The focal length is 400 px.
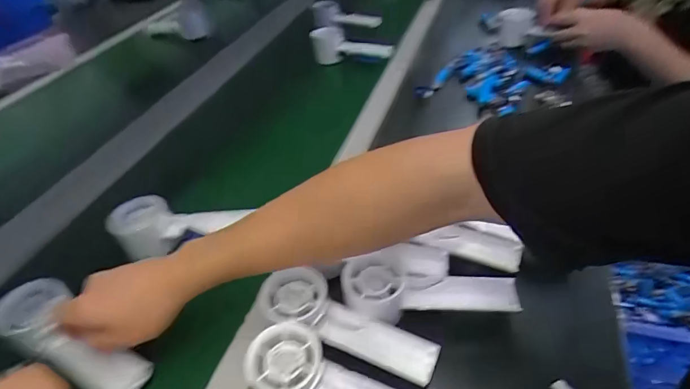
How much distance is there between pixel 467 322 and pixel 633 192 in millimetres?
197

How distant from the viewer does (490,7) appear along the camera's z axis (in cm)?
94.4

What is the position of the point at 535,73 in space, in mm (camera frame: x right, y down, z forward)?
(322, -205, 677)

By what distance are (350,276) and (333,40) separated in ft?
1.796

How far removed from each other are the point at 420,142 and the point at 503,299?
17.5 centimetres

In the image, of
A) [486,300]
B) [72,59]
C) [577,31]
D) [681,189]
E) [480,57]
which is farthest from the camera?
[72,59]

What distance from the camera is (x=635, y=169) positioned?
0.231 m

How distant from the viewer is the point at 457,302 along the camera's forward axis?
36.5 cm

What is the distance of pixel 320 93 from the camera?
1.000m

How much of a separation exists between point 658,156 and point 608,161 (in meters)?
0.025

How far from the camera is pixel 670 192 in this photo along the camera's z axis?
0.748ft

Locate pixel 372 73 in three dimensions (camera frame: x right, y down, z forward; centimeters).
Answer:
(5.9, -25.9, 86.1)

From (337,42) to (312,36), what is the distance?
0.049 meters

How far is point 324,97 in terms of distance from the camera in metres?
1.021

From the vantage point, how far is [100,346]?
354mm

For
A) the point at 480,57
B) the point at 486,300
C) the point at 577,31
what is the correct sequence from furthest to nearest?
the point at 480,57, the point at 577,31, the point at 486,300

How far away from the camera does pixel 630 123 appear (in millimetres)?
225

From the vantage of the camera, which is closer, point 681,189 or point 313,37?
point 681,189

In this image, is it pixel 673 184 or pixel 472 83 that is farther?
pixel 472 83

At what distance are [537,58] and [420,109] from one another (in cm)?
23.5

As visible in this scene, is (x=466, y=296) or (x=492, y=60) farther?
(x=492, y=60)

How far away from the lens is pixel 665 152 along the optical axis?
22.4 centimetres

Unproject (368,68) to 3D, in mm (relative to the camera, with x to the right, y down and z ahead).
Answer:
(48, -259, 821)
